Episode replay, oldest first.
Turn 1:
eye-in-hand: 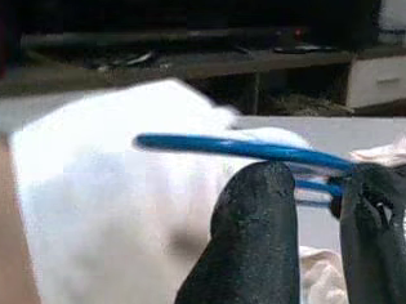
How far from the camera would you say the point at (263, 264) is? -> approximately 6.6 centimeters
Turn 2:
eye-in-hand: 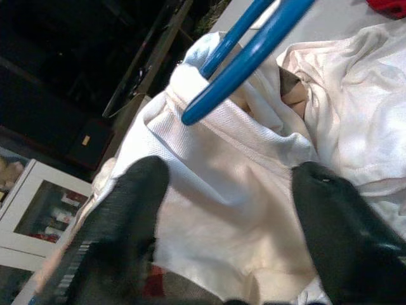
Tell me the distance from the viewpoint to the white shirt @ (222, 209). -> approximately 14.7 centimeters
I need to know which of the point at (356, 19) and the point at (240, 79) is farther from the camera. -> the point at (356, 19)
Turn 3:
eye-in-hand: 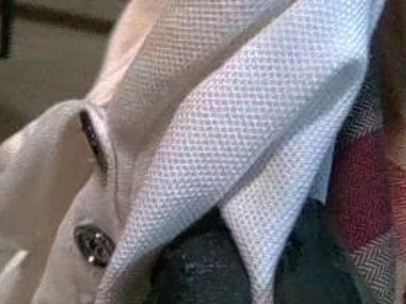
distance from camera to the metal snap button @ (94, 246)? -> approximately 11.4 centimeters
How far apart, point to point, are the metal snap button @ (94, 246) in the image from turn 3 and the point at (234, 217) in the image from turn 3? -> approximately 5.1 centimeters
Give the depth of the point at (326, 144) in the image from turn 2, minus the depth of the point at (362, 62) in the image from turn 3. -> 19.8 centimeters
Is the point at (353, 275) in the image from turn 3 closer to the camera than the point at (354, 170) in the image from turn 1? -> yep
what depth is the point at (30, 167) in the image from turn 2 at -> approximately 105.5 centimeters
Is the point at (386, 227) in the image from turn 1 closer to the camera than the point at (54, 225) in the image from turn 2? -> yep
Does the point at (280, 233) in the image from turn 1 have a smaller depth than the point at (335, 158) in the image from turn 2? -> yep
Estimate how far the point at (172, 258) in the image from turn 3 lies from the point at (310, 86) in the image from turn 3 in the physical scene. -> approximately 2.6 centimeters
